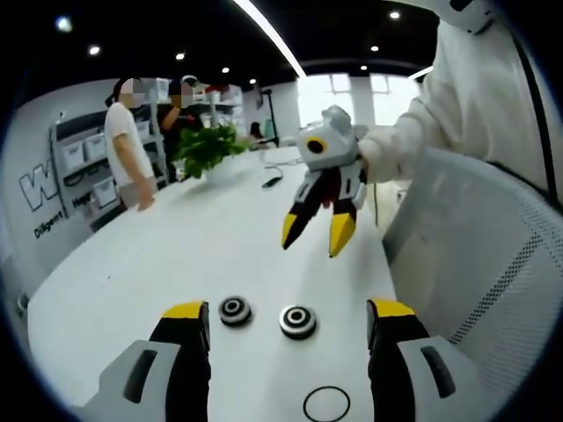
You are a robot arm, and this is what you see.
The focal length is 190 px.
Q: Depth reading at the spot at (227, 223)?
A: 46.3 centimetres
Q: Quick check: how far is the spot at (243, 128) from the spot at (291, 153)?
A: 339.1 centimetres
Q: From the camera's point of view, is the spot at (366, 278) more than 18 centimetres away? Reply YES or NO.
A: YES
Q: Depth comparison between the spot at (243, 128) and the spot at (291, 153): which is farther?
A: The spot at (243, 128)
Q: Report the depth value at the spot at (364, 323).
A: 18.0 centimetres
